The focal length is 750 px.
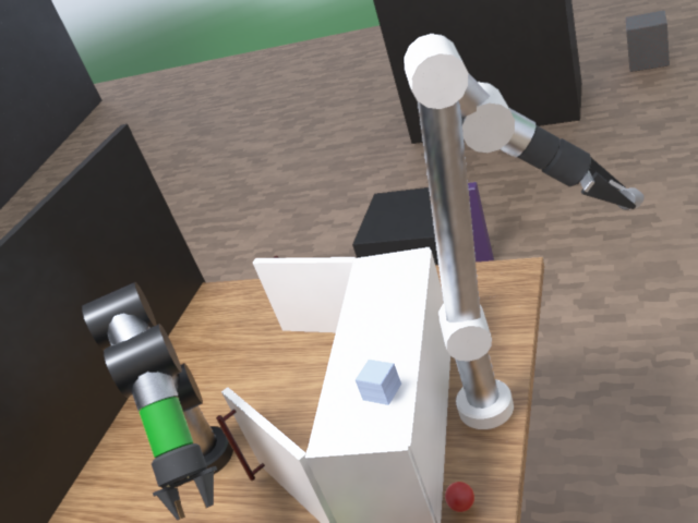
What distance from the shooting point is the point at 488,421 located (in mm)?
1298

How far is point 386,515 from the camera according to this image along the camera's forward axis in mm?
1165

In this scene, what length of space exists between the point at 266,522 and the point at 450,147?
715 millimetres

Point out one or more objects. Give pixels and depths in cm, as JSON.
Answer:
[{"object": "ball", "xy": [459, 497], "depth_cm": 116.7}, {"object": "block", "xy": [377, 381], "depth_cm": 112.7}]

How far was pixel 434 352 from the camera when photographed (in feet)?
4.404

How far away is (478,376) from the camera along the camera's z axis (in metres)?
1.267

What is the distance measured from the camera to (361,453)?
3.561 feet

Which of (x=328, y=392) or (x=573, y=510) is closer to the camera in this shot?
(x=328, y=392)

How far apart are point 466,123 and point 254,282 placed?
1001 millimetres

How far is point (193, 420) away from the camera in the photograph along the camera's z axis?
1370mm

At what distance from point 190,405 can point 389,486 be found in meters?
0.416

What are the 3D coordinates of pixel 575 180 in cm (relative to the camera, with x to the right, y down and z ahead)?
(32.8, -11.8, 108.6)

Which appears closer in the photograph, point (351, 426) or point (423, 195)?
point (351, 426)

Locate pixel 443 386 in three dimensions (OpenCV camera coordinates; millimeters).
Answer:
(173, 229, 1375)

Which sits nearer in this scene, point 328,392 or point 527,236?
point 328,392

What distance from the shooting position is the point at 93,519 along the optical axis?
1.411 m

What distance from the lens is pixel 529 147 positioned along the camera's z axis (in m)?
1.068

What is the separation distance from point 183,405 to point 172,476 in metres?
0.275
